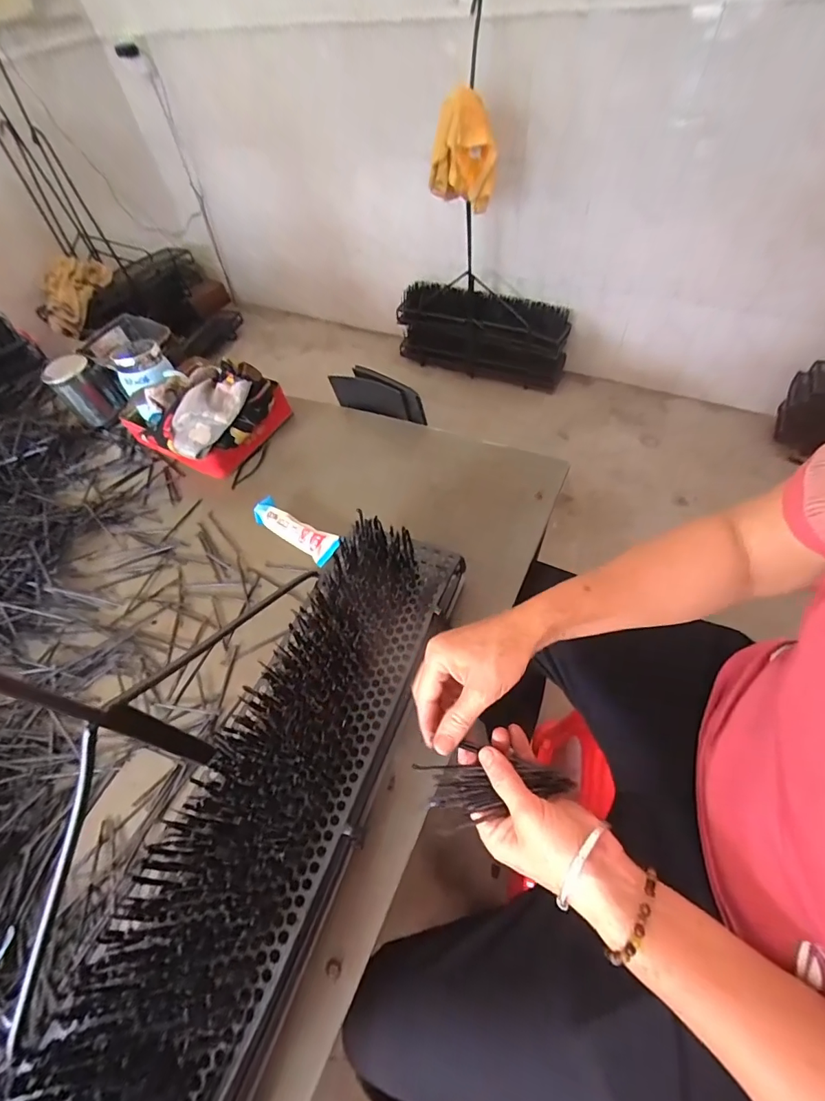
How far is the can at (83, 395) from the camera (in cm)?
85.3
